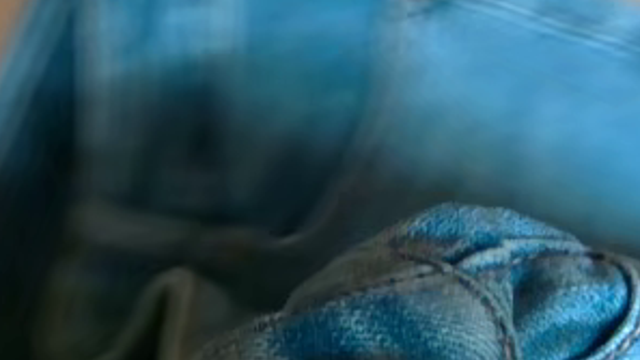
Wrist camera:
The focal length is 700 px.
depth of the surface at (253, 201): 9.5 inches
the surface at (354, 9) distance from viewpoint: 9.1 inches
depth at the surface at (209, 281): 9.4 inches
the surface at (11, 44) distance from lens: 9.0 inches
